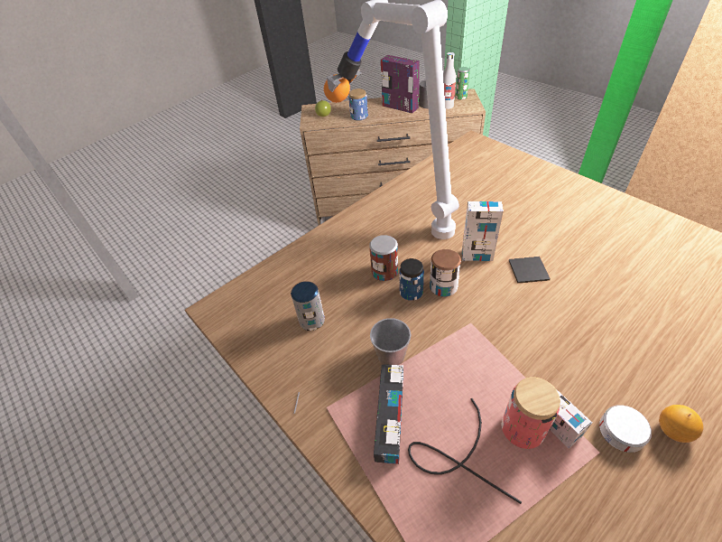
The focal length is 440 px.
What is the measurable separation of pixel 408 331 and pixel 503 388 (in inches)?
9.46

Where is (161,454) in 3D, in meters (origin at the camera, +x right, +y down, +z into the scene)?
(-0.758, 0.697, 1.668)

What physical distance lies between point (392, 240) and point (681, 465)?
764 mm

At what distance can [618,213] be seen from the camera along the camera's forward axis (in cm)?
132.4

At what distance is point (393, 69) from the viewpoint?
1916 millimetres

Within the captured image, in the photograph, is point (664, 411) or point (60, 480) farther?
point (60, 480)

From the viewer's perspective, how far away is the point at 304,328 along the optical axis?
3.638ft

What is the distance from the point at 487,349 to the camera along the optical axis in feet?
3.398

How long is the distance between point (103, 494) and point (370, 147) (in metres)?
1.755

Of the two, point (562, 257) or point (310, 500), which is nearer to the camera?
point (562, 257)

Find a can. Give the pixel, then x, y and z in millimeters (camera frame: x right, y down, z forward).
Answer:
[384,257], at (60, -34, 1140)

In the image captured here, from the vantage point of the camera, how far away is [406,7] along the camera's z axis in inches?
39.91

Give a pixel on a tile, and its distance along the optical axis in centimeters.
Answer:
[529,269], 119.0 centimeters

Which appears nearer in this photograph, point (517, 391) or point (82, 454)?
point (517, 391)

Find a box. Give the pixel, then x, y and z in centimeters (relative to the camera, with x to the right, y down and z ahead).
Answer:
[389,415], at (5.8, 29.5, 90.1)

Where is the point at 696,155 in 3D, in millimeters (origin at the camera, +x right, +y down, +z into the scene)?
(1396, -479, 1831)

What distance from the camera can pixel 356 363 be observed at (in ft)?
3.411

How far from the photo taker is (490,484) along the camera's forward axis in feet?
2.722

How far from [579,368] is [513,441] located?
25.4cm

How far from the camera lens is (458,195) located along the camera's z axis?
1443 mm
